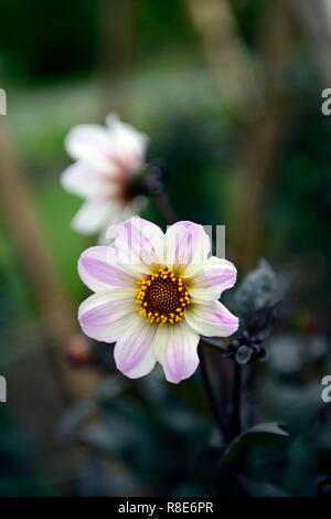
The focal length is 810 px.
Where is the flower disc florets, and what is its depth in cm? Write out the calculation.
Location: (161, 297)
Edges: (150, 275), (174, 322)
Size in pixels = √((174 − 150)² + (322 − 275)²) = 53 px
Actual size ≈ 2.8 cm
Depth = focal length × actual size / size in pixels = 810 × 2.8 / 53 = 42.8 cm
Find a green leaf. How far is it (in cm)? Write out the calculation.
Location: (254, 438)
Edges: (222, 456), (285, 425)
Size in pixels = √((285 − 222)² + (456 − 425)²) = 70 px
Actual size ≈ 3.8 cm
Depth = focal length × actual size / size in pixels = 810 × 3.8 / 70 = 44.0 cm
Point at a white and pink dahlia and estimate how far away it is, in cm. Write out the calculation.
Location: (156, 297)
Edges: (138, 218), (175, 381)
Size in pixels = √((175 − 138)² + (381 − 218)²) = 167 px
Actual size ≈ 8.7 cm
Depth = focal length × actual size / size in pixels = 810 × 8.7 / 167 = 42.2 cm
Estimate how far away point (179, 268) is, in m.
0.43
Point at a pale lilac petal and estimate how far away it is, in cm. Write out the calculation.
Location: (136, 349)
Edges: (130, 378), (141, 317)
Size in pixels = √((141 − 130)² + (378 − 317)²) = 62 px
Actual size ≈ 3.2 cm
Depth = focal length × actual size / size in pixels = 810 × 3.2 / 62 = 41.8 cm
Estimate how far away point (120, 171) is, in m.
0.59
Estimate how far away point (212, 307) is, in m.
0.42
